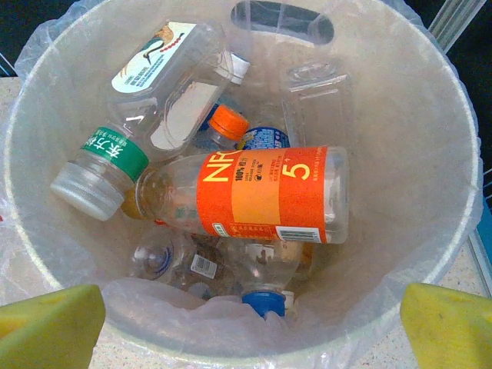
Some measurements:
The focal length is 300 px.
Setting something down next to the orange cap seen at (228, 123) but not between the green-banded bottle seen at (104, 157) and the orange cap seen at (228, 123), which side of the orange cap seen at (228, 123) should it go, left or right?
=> right
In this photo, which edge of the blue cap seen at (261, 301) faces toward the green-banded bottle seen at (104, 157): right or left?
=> left
